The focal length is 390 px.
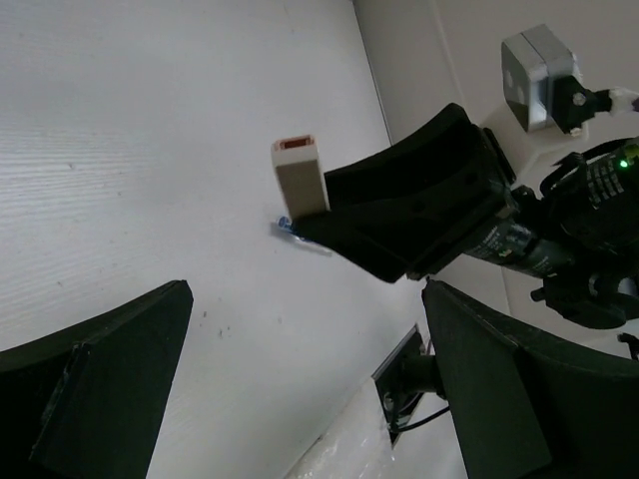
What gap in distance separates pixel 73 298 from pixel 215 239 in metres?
0.147

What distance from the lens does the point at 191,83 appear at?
0.419 m

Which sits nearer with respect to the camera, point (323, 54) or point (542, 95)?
point (542, 95)

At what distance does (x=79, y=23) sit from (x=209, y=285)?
0.257 m

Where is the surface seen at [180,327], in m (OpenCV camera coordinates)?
(-0.051, 0.030, 0.140)

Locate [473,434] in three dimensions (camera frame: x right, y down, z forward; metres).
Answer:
(0.040, 0.051, 0.103)

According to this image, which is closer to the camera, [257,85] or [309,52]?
[257,85]

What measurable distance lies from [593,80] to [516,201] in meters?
0.611

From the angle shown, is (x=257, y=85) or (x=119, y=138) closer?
(x=119, y=138)

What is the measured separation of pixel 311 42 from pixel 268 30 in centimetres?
11.3

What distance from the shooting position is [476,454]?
0.101 metres

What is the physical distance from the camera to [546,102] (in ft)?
0.658

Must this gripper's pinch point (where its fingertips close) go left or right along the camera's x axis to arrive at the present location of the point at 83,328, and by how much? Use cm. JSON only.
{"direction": "left", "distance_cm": 5.4}

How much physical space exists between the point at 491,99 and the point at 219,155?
610 mm

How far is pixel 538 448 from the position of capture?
0.073 m

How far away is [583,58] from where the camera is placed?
0.688 meters

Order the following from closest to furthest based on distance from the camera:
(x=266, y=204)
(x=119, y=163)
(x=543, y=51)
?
(x=543, y=51), (x=119, y=163), (x=266, y=204)

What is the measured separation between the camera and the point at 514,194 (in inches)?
10.37

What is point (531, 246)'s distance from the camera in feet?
0.882

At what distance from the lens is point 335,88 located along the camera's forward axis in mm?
678

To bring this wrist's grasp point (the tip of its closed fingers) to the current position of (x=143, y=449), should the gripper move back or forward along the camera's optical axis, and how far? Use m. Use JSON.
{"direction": "back", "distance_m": 0.038}

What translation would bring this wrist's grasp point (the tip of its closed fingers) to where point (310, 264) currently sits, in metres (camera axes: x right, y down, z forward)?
(-0.011, 0.011, 0.383)

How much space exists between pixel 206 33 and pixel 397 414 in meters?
0.623

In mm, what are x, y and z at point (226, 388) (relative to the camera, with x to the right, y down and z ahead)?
(-96, 143, 388)

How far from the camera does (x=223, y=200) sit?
1.402 ft

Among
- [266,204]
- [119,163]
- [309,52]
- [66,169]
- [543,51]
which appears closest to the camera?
[543,51]

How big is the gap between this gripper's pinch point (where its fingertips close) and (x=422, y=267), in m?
0.135
